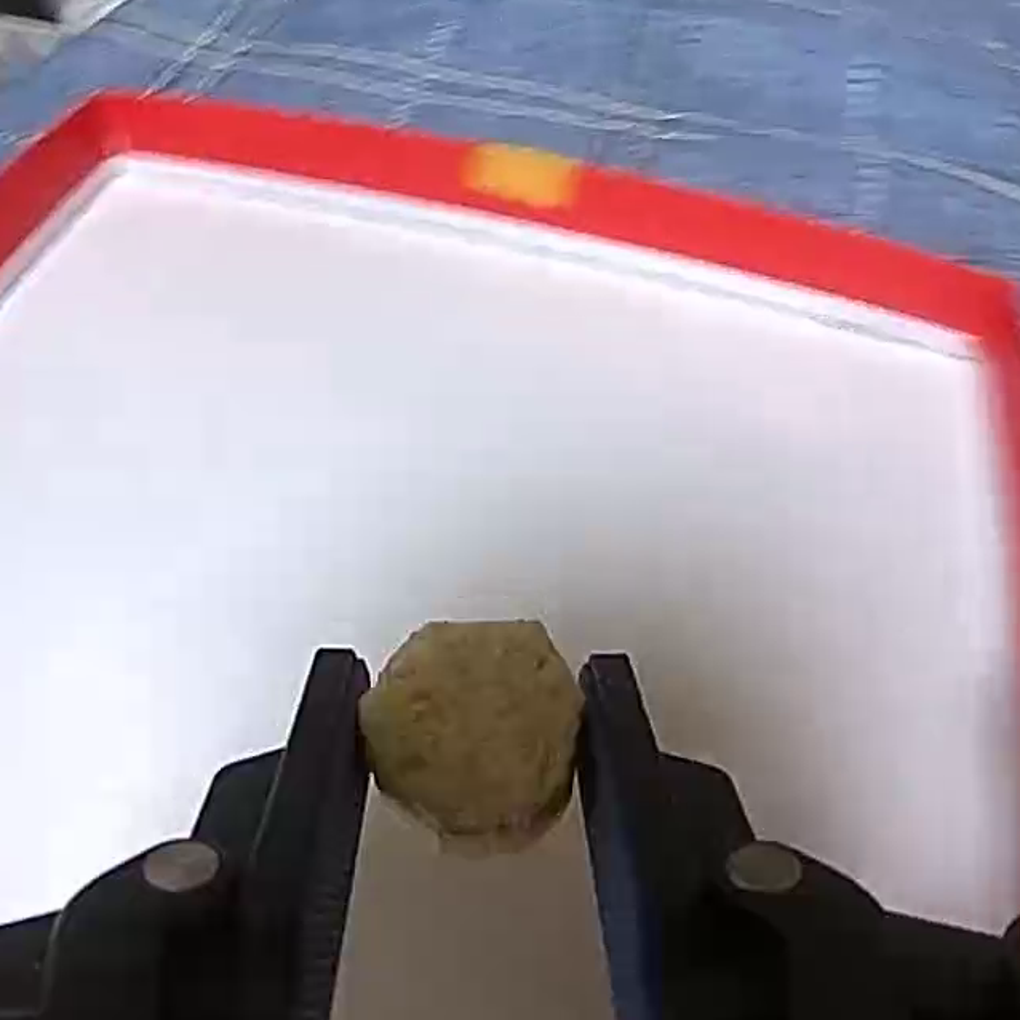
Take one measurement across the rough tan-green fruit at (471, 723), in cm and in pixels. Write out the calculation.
True size ~ 2.7 cm
Edges: (469, 621), (475, 855)
Size in pixels = sqrt((475 - 469)**2 + (855 - 621)**2) = 234 px
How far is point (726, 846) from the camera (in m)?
0.08
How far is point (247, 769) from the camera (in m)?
0.10
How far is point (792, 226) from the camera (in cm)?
22.9
